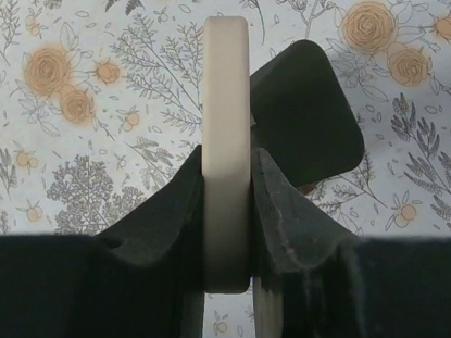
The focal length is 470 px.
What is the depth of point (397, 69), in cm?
34.1
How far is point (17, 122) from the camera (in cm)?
40.2
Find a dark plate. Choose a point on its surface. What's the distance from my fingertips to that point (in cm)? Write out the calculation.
Where the fingertips would meet: pixel (231, 159), depth ≈ 14.9 cm
Dark plate: pixel (308, 120), depth ≈ 23.0 cm
Ahead = object depth - fingertip depth = 23.0 - 14.9 = 8.1 cm
Right of the fingertips ≈ 3.7 cm
Down from the fingertips ≈ -0.9 cm
Straight-line distance = √(ahead² + right² + down²) = √(8.1² + 3.7² + (-0.9)²) = 9.0 cm
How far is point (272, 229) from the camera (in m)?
0.083
